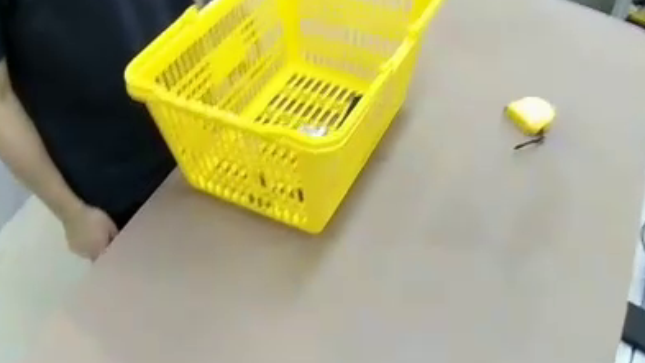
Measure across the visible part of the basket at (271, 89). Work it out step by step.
Actual span ≈ 28.8 cm
Edges: (173, 25), (394, 113)
Span in pixels = √((394 - 173)² + (113 - 25)²) = 238 px
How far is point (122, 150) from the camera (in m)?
0.853
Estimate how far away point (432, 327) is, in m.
0.633
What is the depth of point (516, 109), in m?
0.821
